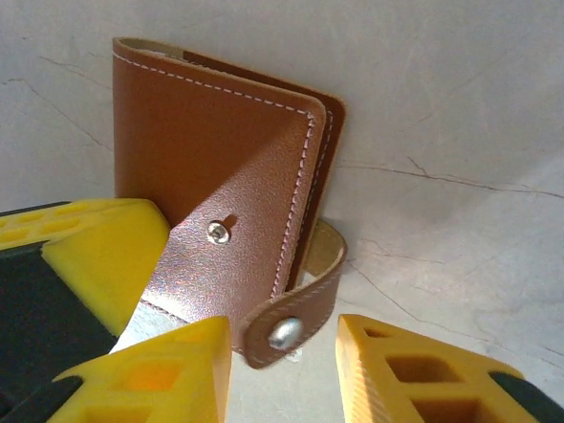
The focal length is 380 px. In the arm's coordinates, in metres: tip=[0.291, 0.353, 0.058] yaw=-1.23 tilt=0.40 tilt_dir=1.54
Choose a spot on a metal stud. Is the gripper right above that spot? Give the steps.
Metal stud: at (284, 337)
Where the gripper would land: (297, 311)
Gap right in the picture ~ -0.004 m
Gap up in the picture ~ -0.007 m
Picture right, in the arm's axes = (cos(yaw), sin(yaw)) = (cos(-1.23), sin(-1.23)) = (0.334, -0.942)
Picture up, in the arm's axes = (-sin(yaw), cos(yaw)) = (0.942, 0.334)
Move = gap right * picture right + gap up * picture up = -0.004 * (0.334, -0.942) + (-0.007) * (0.942, 0.334) = (-0.008, 0.001) m
New position = tip + move = (0.291, 0.353) + (-0.008, 0.001) = (0.283, 0.354) m
Distance to move = sqrt((-0.008)**2 + 0.001**2) = 0.008 m
Lined up (within 0.02 m)? 0.008 < 0.02, so yes
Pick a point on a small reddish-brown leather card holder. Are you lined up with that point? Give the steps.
Small reddish-brown leather card holder: at (227, 144)
Where the gripper would land: (297, 311)
Gap right in the picture ~ -0.026 m
Gap up in the picture ~ 0.042 m
Picture right, in the arm's axes = (cos(yaw), sin(yaw)) = (cos(-1.23), sin(-1.23)) = (0.334, -0.942)
Picture up, in the arm's axes = (-sin(yaw), cos(yaw)) = (0.942, 0.334)
Move = gap right * picture right + gap up * picture up = -0.026 * (0.334, -0.942) + 0.042 * (0.942, 0.334) = (0.031, 0.039) m
New position = tip + move = (0.291, 0.353) + (0.031, 0.039) = (0.322, 0.392) m
Distance to move = sqrt(0.031**2 + 0.039**2) = 0.050 m
Lined up (within 0.02 m)? 0.050 >= 0.02, so no
